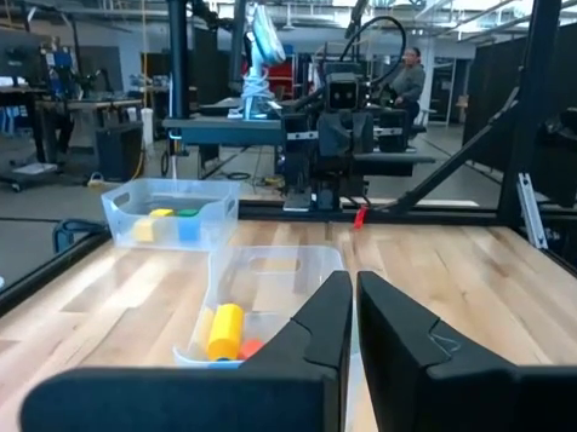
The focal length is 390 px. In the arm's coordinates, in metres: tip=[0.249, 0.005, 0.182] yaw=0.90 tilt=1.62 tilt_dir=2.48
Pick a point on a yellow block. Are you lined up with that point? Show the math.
Yellow block: pixel (224, 340)
Spot straight below the gripper: below the picture
Gap right in the picture: about -0.091 m
Gap up in the picture: about 0.205 m
Picture right, in the arm's axes = (cos(yaw), sin(yaw)) = (cos(0.90), sin(0.90)) = (0.622, 0.783)
Picture up, in the arm's axes = (-sin(yaw), cos(yaw)) = (-0.783, 0.622)
Move = gap right * picture right + gap up * picture up = -0.091 * (0.622, 0.783) + 0.205 * (-0.783, 0.622) = (-0.217, 0.056) m
Target = tip + move = (0.249, 0.005) + (-0.217, 0.056) = (0.032, 0.061) m
Distance to move = sqrt((-0.217)^2 + 0.056^2) = 0.224 m
Lined up (within 0.02 m)? 0.224 >= 0.02, so no
